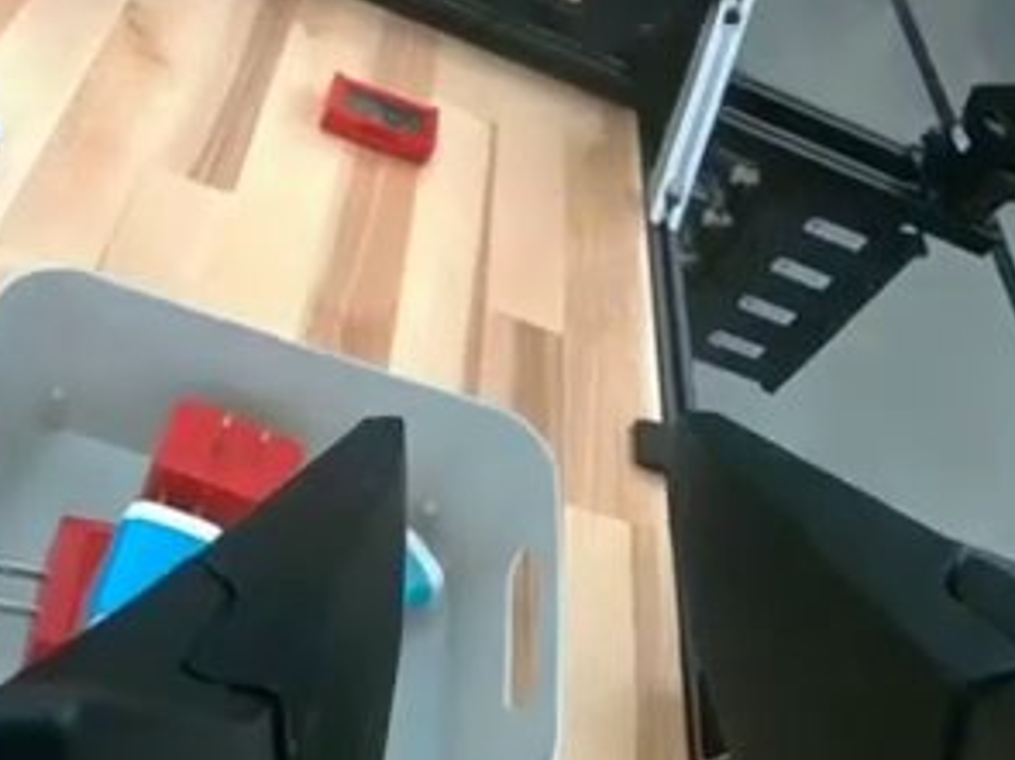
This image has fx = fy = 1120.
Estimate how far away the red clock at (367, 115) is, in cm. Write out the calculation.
Real size ≈ 6.2 cm
Edge pixels: (329, 102), (436, 139)
Size in pixels = √((436 - 329)² + (139 - 102)²) = 113 px
Distance from the camera = focal length · real size / size in pixels = 1120 · 6.2 / 113 = 61.5 cm
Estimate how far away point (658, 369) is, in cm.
58.0
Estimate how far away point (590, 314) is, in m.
0.587
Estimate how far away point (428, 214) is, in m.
0.590
